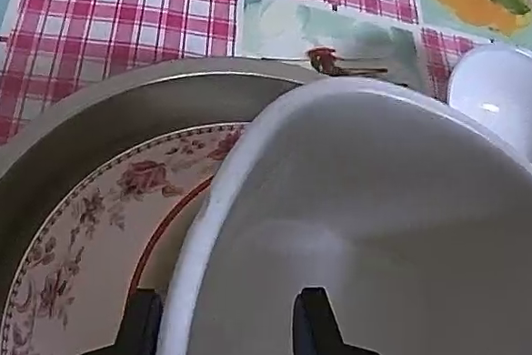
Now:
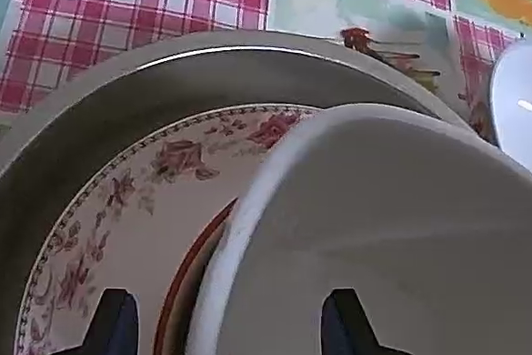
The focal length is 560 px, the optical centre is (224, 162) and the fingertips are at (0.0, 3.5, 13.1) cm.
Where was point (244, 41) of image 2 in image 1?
[201, 68]
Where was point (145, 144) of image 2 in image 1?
[111, 165]
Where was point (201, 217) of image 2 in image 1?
[168, 229]
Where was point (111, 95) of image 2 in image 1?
[82, 123]
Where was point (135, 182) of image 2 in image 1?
[104, 201]
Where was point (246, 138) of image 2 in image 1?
[207, 157]
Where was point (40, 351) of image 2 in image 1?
[24, 354]
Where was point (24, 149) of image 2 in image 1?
[2, 176]
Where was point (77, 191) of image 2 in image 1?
[51, 211]
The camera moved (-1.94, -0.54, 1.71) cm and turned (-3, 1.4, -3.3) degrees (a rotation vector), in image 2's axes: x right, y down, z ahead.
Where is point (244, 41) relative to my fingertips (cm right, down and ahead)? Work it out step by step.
Match in image 1: (201, 68)
Lens distortion: small
Without the rotation = (201, 68) rotated by (3, -1.4, 3.3) degrees = (193, 36)
Shift in x = 193 - 244 = -51 px
Pixels from centre = 193 - 224 = -31 px
Depth = (focal length × move right - pixels from centre × move ahead) / shift = (560 × (-1.94) - (-31) × 1.71) / (-51) = (-1086.4 - (-53.01)) / (-51) = -1033.39 / (-51) = 20.3 cm
Right of the camera = (x - centre x) × depth / focal length = (244 - 224) × 20.3 / 560 = 0.7 cm
Down from the camera = (y - centre y) × depth / focal length = (41 - 162) × 20.3 / 560 = -4.4 cm
Offset = (right, down, depth) - fingertips = (0.7, -4.4, 20.3) - (0.0, 3.5, 13.1) = (0.7, -7.9, 7.2) cm
Between the fingers? no
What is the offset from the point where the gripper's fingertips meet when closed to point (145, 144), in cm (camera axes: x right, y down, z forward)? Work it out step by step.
Match in image 1: (111, 165)
Lens distortion: small
Without the rotation = (111, 165) rotated by (3, -1.4, 3.3) degrees = (97, 129)
Shift in x = 97 - 145 = -48 px
Pixels from centre = 97 - 224 = -127 px
Depth = (focal length × move right - pixels from centre × move ahead) / shift = (560 × (-1.94) - (-127) × 1.71) / (-48) = (-1086.4 - (-217.17)) / (-48) = -869.23 / (-48) = 18.1 cm
Right of the camera = (x - centre x) × depth / focal length = (145 - 224) × 18.1 / 560 = -2.6 cm
Down from the camera = (y - centre y) × depth / focal length = (144 - 162) × 18.1 / 560 = -0.6 cm
Offset = (right, down, depth) - fingertips = (-2.6, -0.6, 18.1) - (0.0, 3.5, 13.1) = (-2.6, -4.1, 5.0) cm
Between the fingers? no
